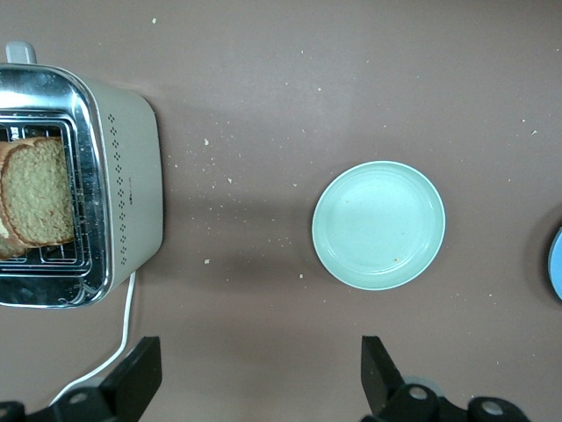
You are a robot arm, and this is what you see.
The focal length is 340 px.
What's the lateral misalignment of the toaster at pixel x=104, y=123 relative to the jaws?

Roughly 17 cm to the left.

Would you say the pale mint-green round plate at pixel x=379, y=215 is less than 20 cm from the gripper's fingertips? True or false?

False.

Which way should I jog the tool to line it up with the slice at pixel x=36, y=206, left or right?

My answer: left.

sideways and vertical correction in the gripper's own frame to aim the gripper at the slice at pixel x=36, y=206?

The gripper should go 23 cm to the left and 6 cm up.

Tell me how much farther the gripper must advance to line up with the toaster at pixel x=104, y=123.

19 cm ahead.

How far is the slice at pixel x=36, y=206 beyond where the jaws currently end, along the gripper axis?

About 16 cm.

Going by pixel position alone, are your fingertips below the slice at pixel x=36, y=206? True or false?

True.

